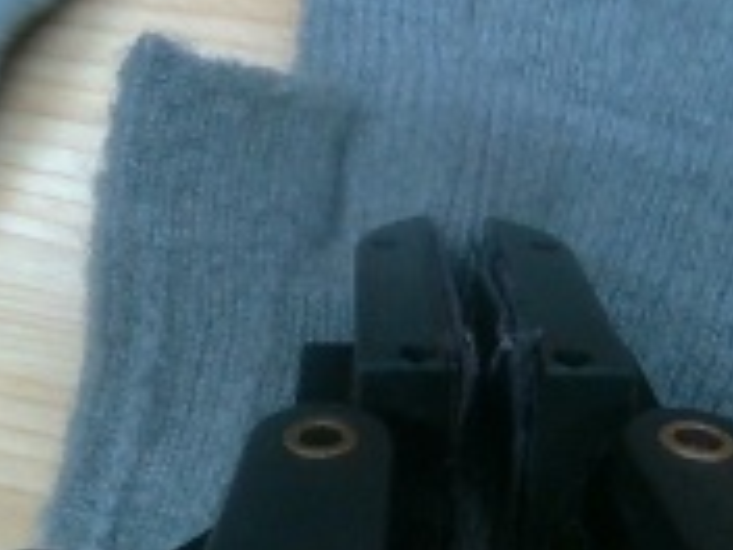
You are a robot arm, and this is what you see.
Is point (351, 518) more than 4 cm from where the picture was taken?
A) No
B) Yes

B

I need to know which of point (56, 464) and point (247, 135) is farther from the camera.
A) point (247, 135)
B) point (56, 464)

B

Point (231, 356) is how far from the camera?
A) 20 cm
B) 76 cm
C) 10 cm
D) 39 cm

C

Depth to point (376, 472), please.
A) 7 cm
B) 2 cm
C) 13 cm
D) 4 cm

A

